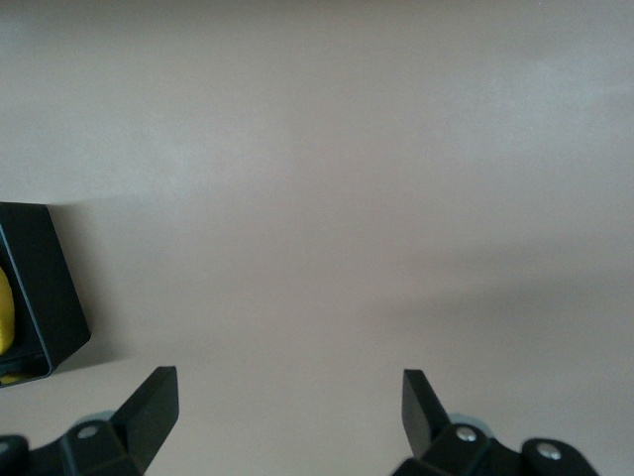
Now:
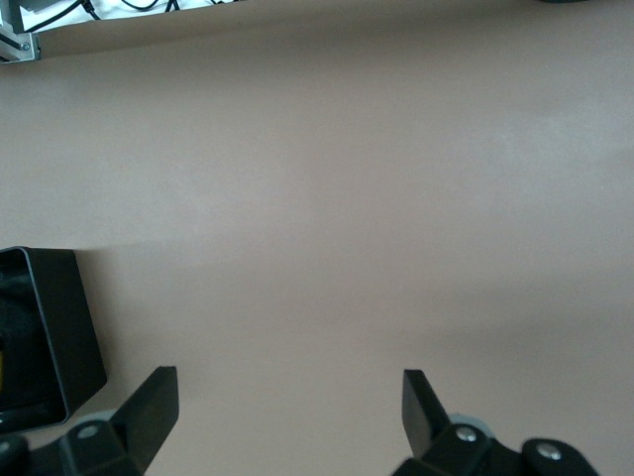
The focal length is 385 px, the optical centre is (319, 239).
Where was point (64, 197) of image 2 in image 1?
[32, 149]
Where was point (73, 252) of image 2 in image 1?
[46, 207]
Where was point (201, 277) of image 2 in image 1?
[182, 231]
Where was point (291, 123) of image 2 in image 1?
[271, 67]
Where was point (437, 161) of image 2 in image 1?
[423, 107]
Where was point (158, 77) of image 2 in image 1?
[124, 16]
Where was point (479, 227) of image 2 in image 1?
[465, 176]
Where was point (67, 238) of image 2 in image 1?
[39, 193]
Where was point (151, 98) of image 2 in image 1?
[118, 40]
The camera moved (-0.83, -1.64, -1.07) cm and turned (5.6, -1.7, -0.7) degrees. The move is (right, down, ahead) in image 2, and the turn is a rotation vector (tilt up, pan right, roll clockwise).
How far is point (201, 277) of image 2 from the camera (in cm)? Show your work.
Match in image 1: (182, 231)
Lens distortion: small
Without the rotation = (182, 231) rotated by (-5.6, 1.7, 0.7) degrees = (194, 267)
Shift in y = 267 − 277 = -10 px
Pixels from centre = 267 − 239 = 28 px
Depth = (focal length × move down − pixels from centre × move ahead) ÷ shift = (385 × (-1.64) − 28 × (-1.07)) ÷ (-10) = (-631.4 − (-29.96)) ÷ (-10) = -601.44 ÷ (-10) = 60.1 cm
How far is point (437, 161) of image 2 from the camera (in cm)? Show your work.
Match in image 1: (423, 107)
Lens distortion: small
Without the rotation = (423, 107) rotated by (-5.6, 1.7, 0.7) degrees = (434, 148)
Shift in y = 148 − 161 = -13 px
Pixels from centre = 148 − 239 = -91 px
Depth = (focal length × move down − pixels from centre × move ahead) ÷ shift = (385 × (-1.64) − (-91) × (-1.07)) ÷ (-13) = (-631.4 − 97.37) ÷ (-13) = -728.77 ÷ (-13) = 56.1 cm
